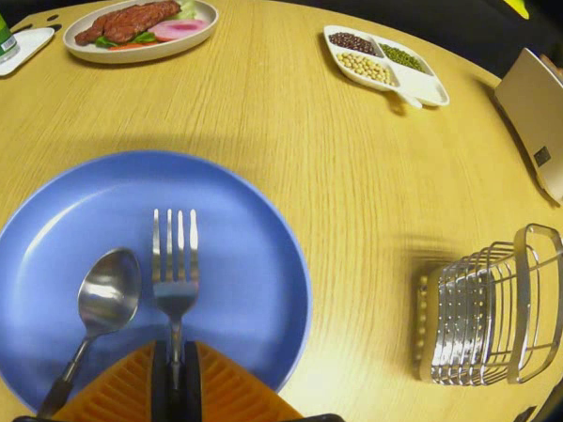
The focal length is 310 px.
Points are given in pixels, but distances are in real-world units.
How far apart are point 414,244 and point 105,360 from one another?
24.3cm

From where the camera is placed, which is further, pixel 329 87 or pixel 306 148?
pixel 329 87

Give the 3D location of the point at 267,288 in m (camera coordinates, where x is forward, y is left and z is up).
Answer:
(0.186, 0.007, -0.054)

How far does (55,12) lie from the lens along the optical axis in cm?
38.0

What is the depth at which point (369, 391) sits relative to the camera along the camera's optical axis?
0.177m

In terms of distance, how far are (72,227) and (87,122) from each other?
0.437ft

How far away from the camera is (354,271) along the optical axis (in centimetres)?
21.6

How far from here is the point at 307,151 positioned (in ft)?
0.849

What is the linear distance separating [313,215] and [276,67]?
0.209m

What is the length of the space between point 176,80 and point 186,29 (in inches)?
4.59

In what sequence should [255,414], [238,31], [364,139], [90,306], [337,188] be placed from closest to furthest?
[255,414] → [90,306] → [337,188] → [364,139] → [238,31]

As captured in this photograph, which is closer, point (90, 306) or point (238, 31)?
point (90, 306)

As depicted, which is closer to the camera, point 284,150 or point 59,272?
point 59,272

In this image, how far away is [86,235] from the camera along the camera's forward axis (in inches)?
6.99

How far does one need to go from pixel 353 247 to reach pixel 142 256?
0.491 feet

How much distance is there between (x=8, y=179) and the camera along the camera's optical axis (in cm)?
19.3

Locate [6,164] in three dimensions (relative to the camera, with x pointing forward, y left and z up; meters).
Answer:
(0.199, 0.249, 0.057)

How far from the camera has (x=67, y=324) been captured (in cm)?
14.8

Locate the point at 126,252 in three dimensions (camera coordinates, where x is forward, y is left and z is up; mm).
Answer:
(173, 95, -30)

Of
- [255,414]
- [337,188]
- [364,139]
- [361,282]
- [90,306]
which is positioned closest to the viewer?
[255,414]

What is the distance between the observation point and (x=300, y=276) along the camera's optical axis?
0.176 m

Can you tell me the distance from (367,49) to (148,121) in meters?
0.322

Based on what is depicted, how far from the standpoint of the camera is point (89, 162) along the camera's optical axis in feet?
0.587
